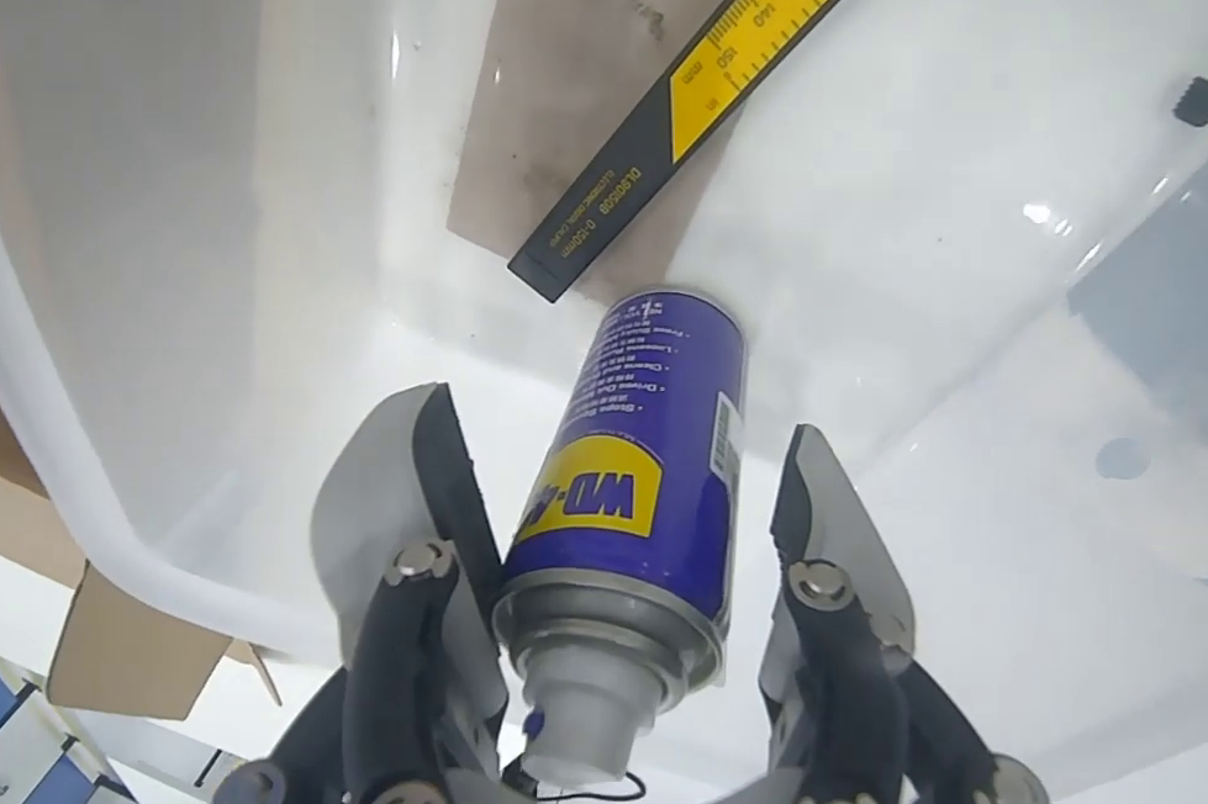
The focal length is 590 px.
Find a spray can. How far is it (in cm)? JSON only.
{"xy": [611, 617], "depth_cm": 9.8}
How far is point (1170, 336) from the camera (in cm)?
14.1
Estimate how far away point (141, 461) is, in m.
0.116
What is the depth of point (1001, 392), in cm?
16.1
